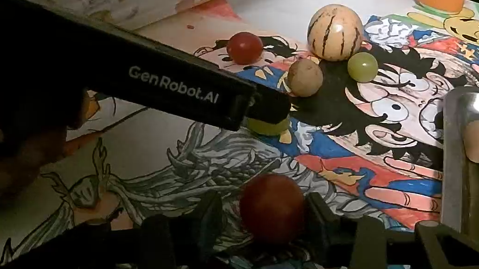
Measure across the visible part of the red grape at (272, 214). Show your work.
True size ≈ 3.0 cm
Endpoints: (272, 173), (272, 245)
Size in pixels = 245 - 173 = 72 px
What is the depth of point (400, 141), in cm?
22.0
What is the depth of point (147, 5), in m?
0.309
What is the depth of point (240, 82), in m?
0.134
